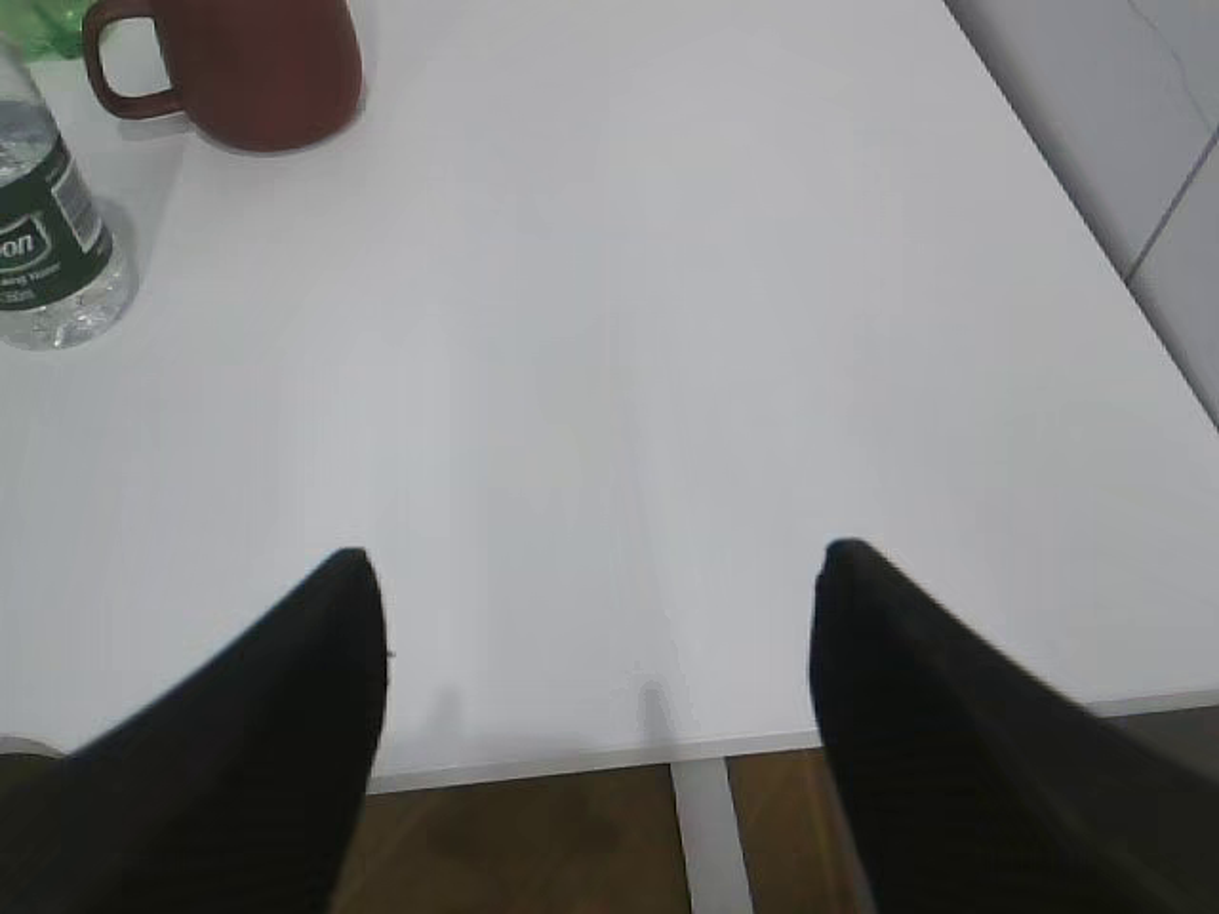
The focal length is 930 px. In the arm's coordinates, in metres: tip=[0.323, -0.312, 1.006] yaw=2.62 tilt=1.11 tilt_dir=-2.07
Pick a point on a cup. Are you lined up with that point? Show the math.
Cup: at (263, 71)
Where the gripper would land if lowered straight down: (629, 912)
Error right in the image ≈ -0.141 m
Error up in the image ≈ 0.308 m
Image right, in the arm's axes = (cos(yaw), sin(yaw)) = (cos(2.62), sin(2.62)) = (-0.867, 0.498)
Image up, in the arm's axes = (-sin(yaw), cos(yaw)) = (-0.498, -0.867)
Move = error right · image right + error up · image up = -0.141 · (-0.867, 0.498) + 0.308 · (-0.498, -0.867) = (-0.031, -0.337) m
Target = tip + move = (0.323, -0.312) + (-0.031, -0.337) = (0.292, -0.649) m
Distance to move = √((-0.031)² + (-0.337)²) = 0.338 m
Lined up (within 0.02 m)? 0.338 ≥ 0.02, so no
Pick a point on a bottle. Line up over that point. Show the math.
Bottle: at (65, 275)
Where the gripper would land if lowered straight down: (629, 912)
Error right in the image ≈ -0.196 m
Error up in the image ≈ 0.203 m
Image right, in the arm's axes = (cos(yaw), sin(yaw)) = (cos(2.62), sin(2.62)) = (-0.867, 0.498)
Image up, in the arm's axes = (-sin(yaw), cos(yaw)) = (-0.498, -0.867)
Move = error right · image right + error up · image up = -0.196 · (-0.867, 0.498) + 0.203 · (-0.498, -0.867) = (0.069, -0.274) m
Target = tip + move = (0.323, -0.312) + (0.069, -0.274) = (0.392, -0.586) m
Distance to move = √(0.069² + (-0.274)²) = 0.283 m
Lined up to begin with (within 0.02 m)? 0.283 ≥ 0.02, so no
